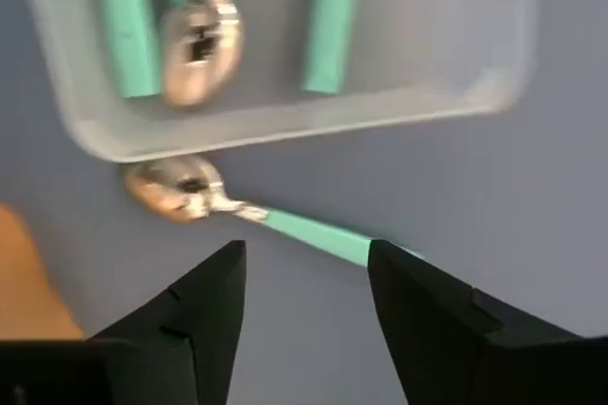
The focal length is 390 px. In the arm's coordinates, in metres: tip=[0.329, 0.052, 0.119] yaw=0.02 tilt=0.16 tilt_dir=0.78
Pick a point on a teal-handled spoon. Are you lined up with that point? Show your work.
Teal-handled spoon: at (247, 213)
Where the gripper would land: (274, 178)
Error right in the image ≈ -0.016 m
Error up in the image ≈ -0.019 m
Image right, in the arm's axes = (cos(yaw), sin(yaw)) = (cos(0.02), sin(0.02)) = (1.000, 0.020)
Image up, in the arm's axes = (-sin(yaw), cos(yaw)) = (-0.020, 1.000)
Move = error right × image right + error up × image up = -0.016 × (1.000, 0.020) + (-0.019) × (-0.020, 1.000) = (-0.016, -0.019) m
Goal = tip + move = (0.329, 0.052) + (-0.016, -0.019) = (0.313, 0.033) m
Distance to move = √((-0.016)² + (-0.019)²) = 0.025 m
Lined up (within 0.02 m)? 0.025 ≥ 0.02, so no
